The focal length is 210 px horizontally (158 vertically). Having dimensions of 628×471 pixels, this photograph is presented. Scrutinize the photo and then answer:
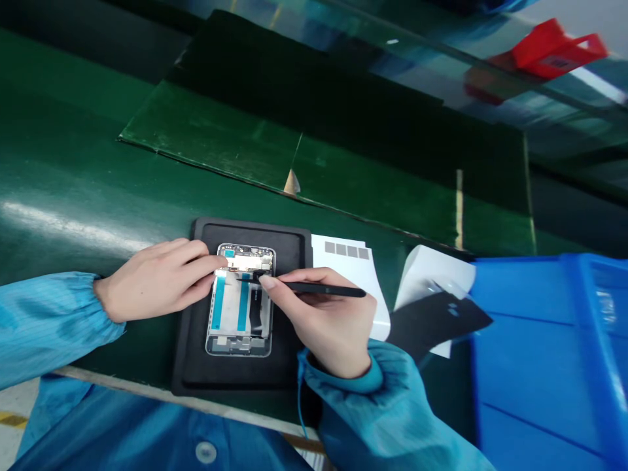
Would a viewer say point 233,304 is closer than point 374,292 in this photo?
Yes

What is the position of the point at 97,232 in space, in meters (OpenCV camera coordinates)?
(-0.223, -0.002, 0.157)

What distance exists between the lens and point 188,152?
239mm

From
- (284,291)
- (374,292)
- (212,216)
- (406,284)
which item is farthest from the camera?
(406,284)

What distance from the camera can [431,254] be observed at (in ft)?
1.490

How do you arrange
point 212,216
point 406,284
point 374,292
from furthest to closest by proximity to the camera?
1. point 406,284
2. point 374,292
3. point 212,216

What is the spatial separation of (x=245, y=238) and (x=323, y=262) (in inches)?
4.71

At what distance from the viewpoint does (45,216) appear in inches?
4.79

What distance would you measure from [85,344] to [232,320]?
0.154m

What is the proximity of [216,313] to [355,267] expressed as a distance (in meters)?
0.215

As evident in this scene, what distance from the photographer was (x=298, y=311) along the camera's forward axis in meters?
0.218

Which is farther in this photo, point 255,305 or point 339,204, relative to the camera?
point 339,204

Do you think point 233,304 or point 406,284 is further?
point 406,284

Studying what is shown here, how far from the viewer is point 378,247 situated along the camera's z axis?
422 millimetres

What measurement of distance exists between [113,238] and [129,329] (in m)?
0.135

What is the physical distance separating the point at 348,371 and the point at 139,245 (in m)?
0.252

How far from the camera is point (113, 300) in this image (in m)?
0.128

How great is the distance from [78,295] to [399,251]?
1.471 ft

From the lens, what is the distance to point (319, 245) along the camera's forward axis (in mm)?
350

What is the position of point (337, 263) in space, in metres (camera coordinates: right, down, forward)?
(0.027, 0.051, 0.352)

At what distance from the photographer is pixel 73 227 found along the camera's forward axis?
0.461 feet

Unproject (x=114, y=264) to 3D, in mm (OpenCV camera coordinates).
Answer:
(-204, 48, 169)

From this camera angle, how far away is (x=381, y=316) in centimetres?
35.5
